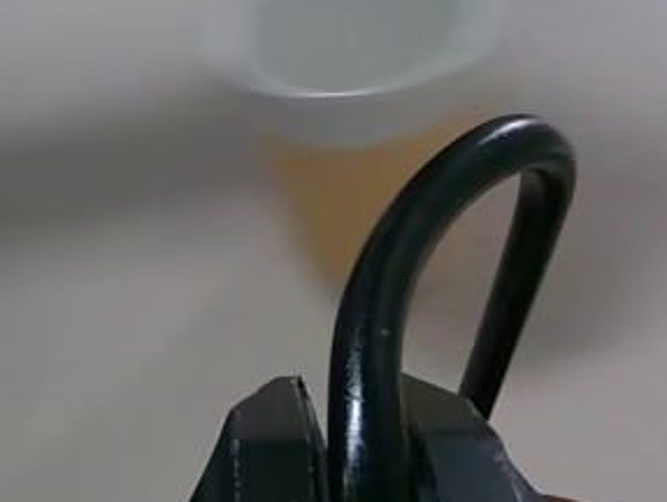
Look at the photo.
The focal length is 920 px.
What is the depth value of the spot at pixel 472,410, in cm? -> 8.0cm
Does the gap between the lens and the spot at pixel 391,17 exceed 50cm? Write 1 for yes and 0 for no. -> 0
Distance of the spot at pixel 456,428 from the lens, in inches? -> 3.0in
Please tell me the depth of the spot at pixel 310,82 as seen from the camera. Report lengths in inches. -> 10.6in
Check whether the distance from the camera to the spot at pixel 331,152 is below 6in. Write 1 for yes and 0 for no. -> 0
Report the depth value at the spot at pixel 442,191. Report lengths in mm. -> 86mm
